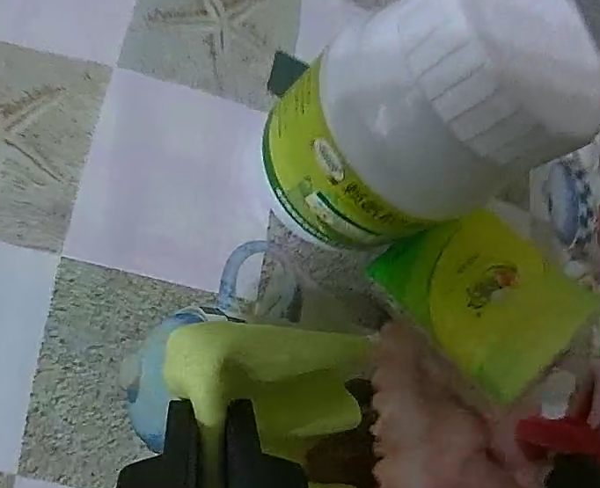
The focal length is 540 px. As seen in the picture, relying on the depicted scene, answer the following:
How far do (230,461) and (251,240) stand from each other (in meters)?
0.09

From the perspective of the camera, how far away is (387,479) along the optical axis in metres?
0.14

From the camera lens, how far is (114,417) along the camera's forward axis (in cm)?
14.4

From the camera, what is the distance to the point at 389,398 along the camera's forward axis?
0.548 ft

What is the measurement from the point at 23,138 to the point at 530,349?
0.532 ft

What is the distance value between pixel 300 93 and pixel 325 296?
0.07 m

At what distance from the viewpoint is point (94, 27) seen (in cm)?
16.5

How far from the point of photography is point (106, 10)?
168 millimetres

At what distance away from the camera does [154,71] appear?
0.561 ft

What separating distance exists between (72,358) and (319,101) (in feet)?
0.32

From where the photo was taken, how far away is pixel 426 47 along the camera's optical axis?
0.323ft

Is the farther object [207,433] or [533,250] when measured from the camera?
[533,250]

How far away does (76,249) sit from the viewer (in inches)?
5.86

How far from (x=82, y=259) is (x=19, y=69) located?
0.220 feet

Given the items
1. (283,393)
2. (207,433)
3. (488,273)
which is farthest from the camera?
(488,273)

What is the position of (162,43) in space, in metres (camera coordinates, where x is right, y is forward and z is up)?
(-0.046, 0.174, 0.070)

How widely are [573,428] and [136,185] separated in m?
0.15

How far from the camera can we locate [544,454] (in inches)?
5.60

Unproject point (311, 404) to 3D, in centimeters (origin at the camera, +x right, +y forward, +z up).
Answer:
(0.4, 14.5, -4.4)

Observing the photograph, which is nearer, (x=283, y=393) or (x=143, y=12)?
(x=283, y=393)

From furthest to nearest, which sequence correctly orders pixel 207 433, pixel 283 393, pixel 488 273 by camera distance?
pixel 488 273, pixel 283 393, pixel 207 433

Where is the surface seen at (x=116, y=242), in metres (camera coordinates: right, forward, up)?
(-0.054, 0.155, 0.001)

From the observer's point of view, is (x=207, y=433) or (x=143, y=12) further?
(x=143, y=12)
